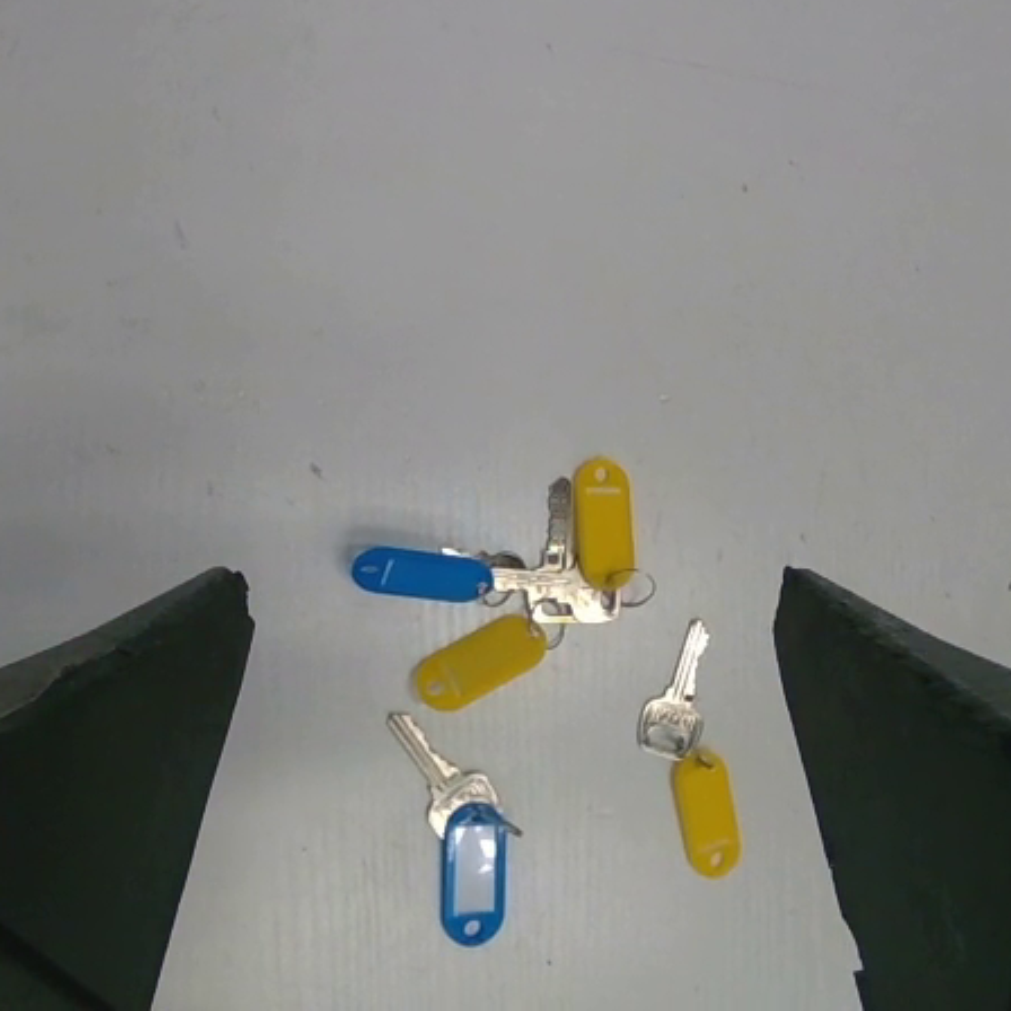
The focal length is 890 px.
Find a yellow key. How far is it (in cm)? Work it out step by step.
Location: (599, 486)
Opposite edges: (599, 458), (608, 589)
Span in the image = √((608 - 599)² + (589 - 458)²) = 131 px
Real span ≈ 4.8 cm
Distance from the camera = focal length × real span / span in the image = 890 × 4.8 / 131 = 32.6 cm
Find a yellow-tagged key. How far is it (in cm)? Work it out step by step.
Location: (499, 651)
Opposite edges: (419, 696), (540, 630)
Span in the image = √((540 - 419)² + (696 - 630)²) = 138 px
Real span ≈ 4.8 cm
Distance from the camera = focal length × real span / span in the image = 890 × 4.8 / 138 = 31.0 cm
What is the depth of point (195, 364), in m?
0.292
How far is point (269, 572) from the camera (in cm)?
29.4
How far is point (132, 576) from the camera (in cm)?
28.0
